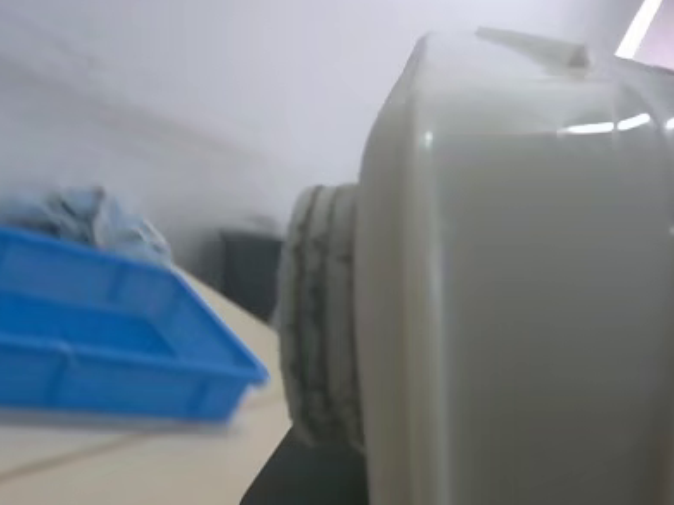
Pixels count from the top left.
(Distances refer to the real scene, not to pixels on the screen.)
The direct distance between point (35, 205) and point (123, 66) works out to 19.4 cm.
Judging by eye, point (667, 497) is 5.0 cm from the camera.
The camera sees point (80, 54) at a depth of 81.6 cm.
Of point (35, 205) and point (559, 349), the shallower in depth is point (559, 349).
